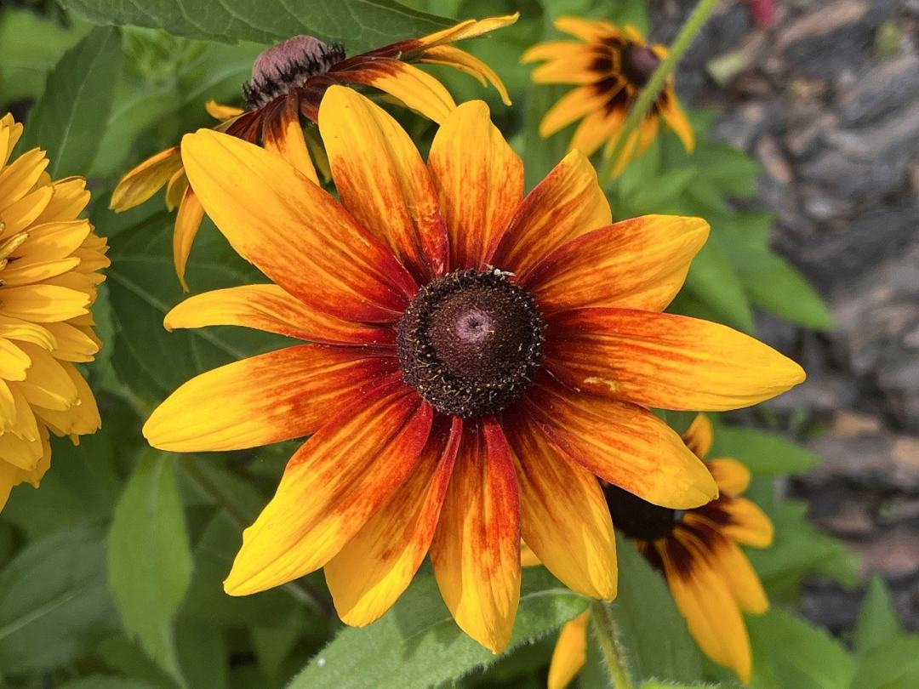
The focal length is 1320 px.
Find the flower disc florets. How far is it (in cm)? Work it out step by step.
Location: (470, 343)
Edge pixels: (426, 400), (515, 284)
Apparent size = sqrt((515 - 426)^2 + (400 - 284)^2) = 146 px
Actual size ≈ 1.9 cm
Depth = focal length * actual size / apparent size = 1320 * 1.9 / 146 = 17.2 cm
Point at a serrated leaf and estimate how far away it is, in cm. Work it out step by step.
Location: (77, 104)
Edge pixels: (49, 173), (106, 26)
Apparent size = sqrt((106 - 49)^2 + (173 - 26)^2) = 158 px
Actual size ≈ 2.6 cm
Depth = focal length * actual size / apparent size = 1320 * 2.6 / 158 = 21.7 cm
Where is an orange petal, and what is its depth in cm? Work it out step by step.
Location: (664, 360)
Edge pixels: (547, 342), (802, 378)
Apparent size = sqrt((802 - 547)^2 + (378 - 342)^2) = 258 px
Actual size ≈ 3.3 cm
Depth = focal length * actual size / apparent size = 1320 * 3.3 / 258 = 16.9 cm
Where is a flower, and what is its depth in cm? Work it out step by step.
Location: (448, 362)
Edge pixels: (191, 298), (710, 477)
Apparent size = sqrt((710 - 191)^2 + (477 - 298)^2) = 549 px
Actual size ≈ 7.1 cm
Depth = focal length * actual size / apparent size = 1320 * 7.1 / 549 = 17.1 cm
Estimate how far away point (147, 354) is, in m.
0.220
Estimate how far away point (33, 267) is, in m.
0.185
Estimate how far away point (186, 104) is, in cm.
29.4
